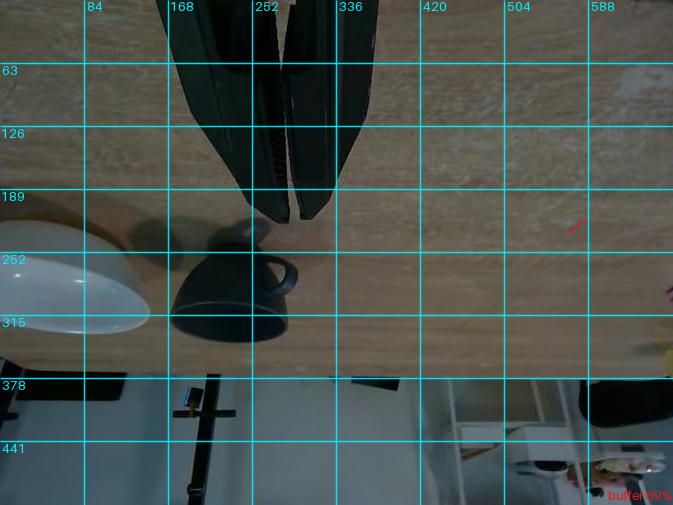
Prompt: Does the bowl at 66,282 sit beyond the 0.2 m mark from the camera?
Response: yes

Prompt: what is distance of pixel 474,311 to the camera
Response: 0.504 m

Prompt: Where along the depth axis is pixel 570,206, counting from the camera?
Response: 0.315 m

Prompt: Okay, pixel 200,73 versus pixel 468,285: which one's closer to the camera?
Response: pixel 200,73

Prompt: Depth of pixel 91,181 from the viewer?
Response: 0.278 m

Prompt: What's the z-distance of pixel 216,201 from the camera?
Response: 0.300 m

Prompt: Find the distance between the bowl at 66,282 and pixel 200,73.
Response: 0.382 m

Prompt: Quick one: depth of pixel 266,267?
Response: 0.330 m

